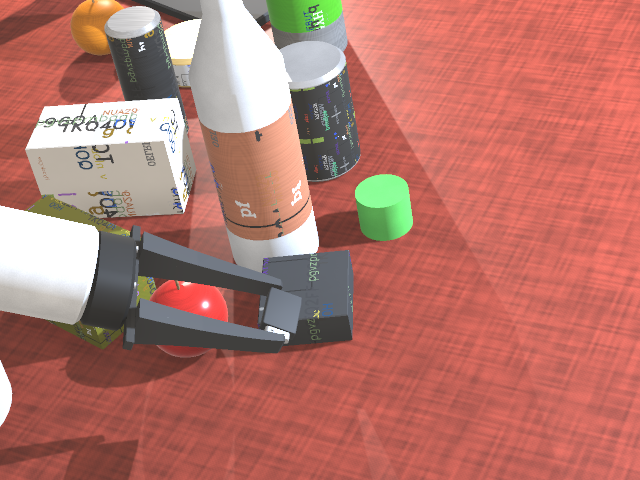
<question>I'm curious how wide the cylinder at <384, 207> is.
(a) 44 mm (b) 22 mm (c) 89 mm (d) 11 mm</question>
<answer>(a)</answer>
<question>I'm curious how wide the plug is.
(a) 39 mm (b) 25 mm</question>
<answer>(b)</answer>
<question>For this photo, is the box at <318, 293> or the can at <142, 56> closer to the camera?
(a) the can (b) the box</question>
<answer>(b)</answer>
